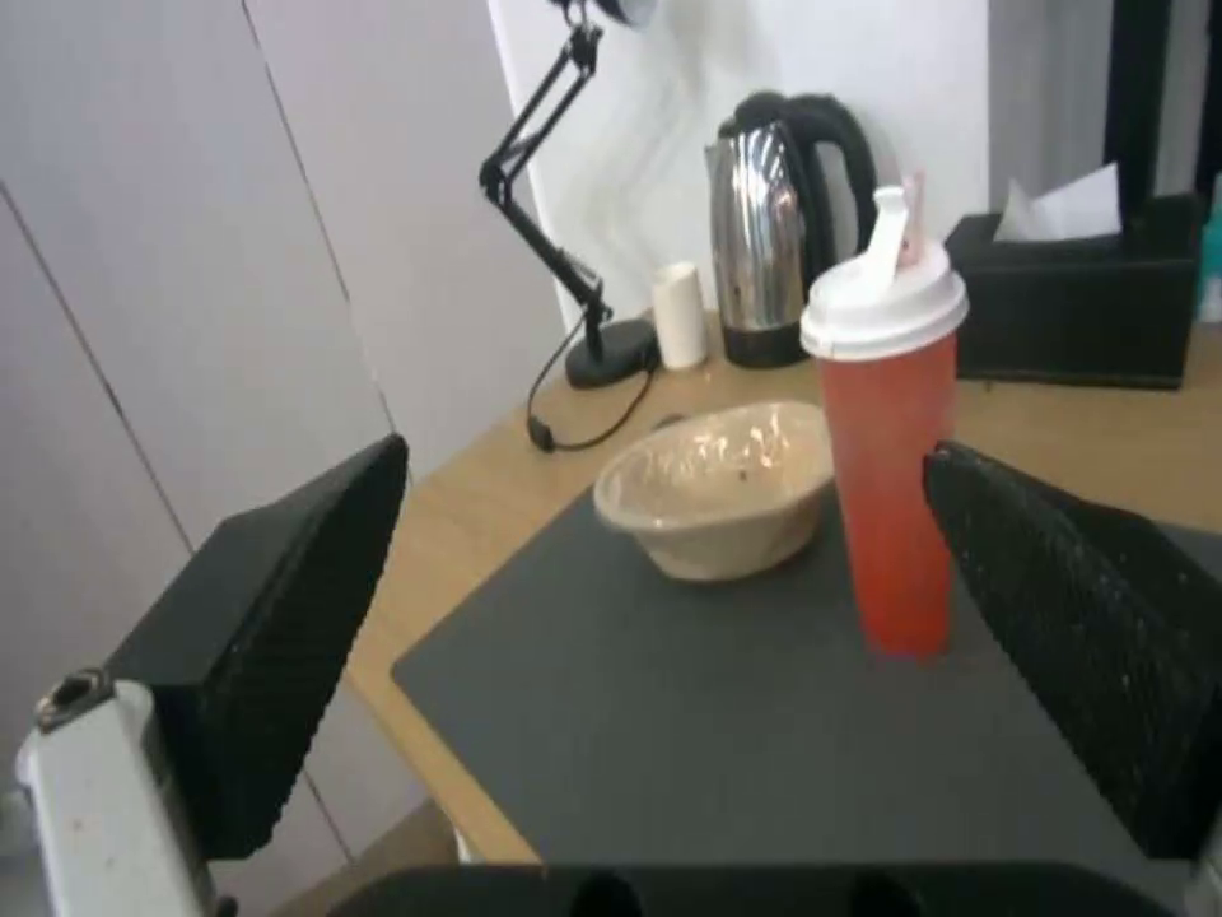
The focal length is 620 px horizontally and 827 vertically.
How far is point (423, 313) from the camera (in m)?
1.210
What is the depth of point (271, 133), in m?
1.037
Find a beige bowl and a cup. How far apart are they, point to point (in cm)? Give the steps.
Beige bowl: at (694, 520), depth ~ 47.4 cm
Cup: at (676, 284), depth ~ 82.1 cm
Gap in the image plane ~ 20.9 cm
Depth gap = 82.1 - 47.4 = 34.7 cm
Total distance = sqrt(gap in the image plane**2 + depth gap**2) = sqrt(20.9**2 + 34.7**2) = 40.5 cm
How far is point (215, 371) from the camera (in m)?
1.076
